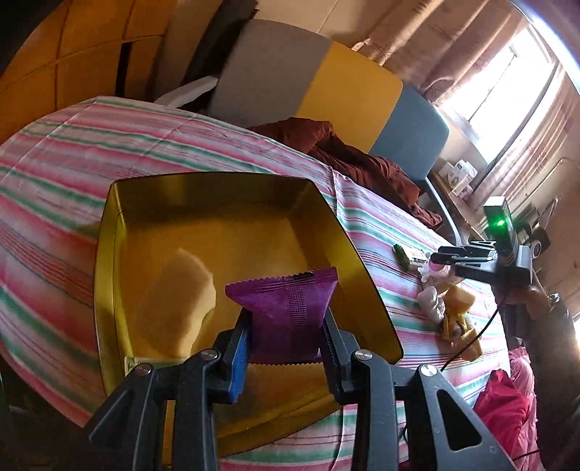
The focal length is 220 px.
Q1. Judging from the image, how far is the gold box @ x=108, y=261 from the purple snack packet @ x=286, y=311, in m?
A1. 0.192

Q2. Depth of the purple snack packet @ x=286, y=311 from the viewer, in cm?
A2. 10.1

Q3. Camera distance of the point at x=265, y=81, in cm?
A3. 72.1

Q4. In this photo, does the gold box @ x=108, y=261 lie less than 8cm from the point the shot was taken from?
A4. No.

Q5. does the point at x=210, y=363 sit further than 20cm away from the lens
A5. No.

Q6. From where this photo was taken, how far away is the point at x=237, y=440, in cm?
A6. 13.0

